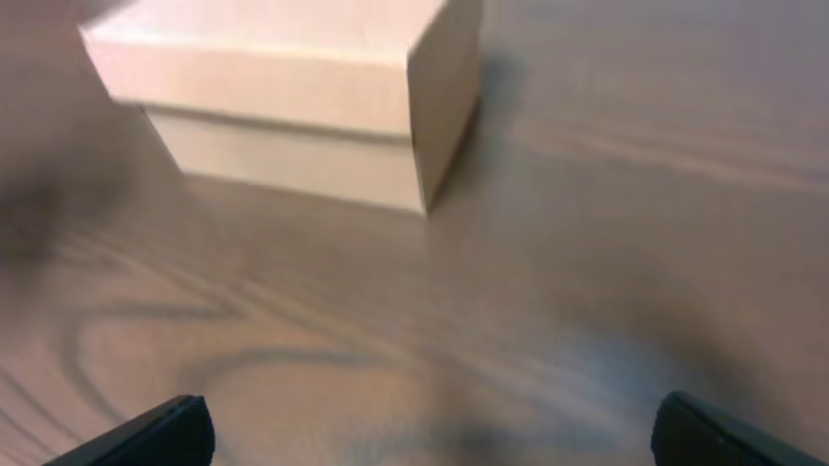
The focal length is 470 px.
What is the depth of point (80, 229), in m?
0.316
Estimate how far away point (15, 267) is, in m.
0.300
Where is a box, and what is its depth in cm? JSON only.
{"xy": [308, 96], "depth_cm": 23.5}
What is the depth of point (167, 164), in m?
0.353
